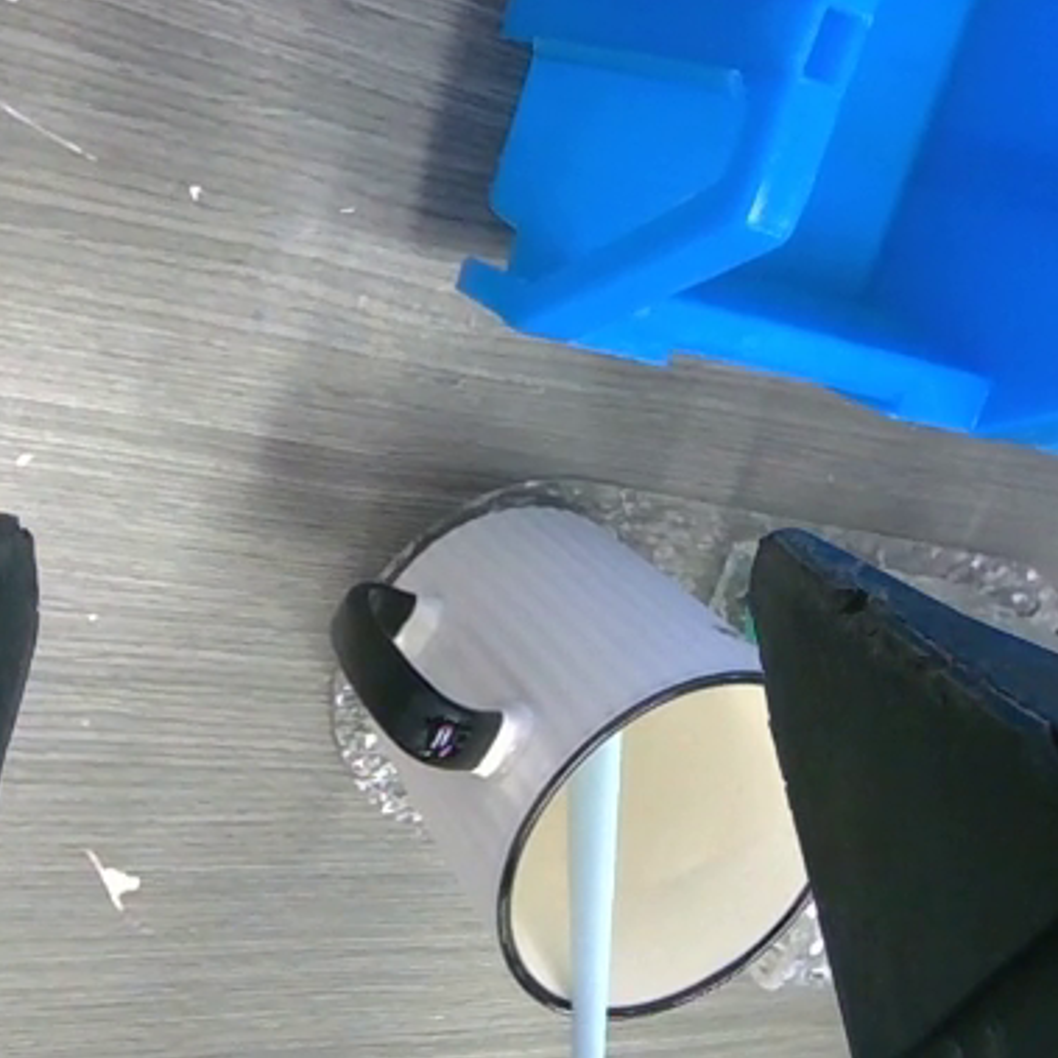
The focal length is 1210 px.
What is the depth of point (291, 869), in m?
0.348
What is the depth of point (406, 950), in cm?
37.6
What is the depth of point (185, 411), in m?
0.289
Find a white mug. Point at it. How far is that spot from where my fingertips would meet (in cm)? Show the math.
Where the fingertips would meet: at (389, 546), depth: about 14.9 cm
White mug: at (529, 646), depth: about 26.3 cm
Forward = object depth - fingertip depth = 26.3 - 14.9 = 11.4 cm
Right of the fingertips: about 2.8 cm
Down from the fingertips: about 3.5 cm
Total distance = sqrt(forward^2 + right^2 + down^2) = sqrt(11.4^2 + 2.8^2 + 3.5^2) = 12.2 cm
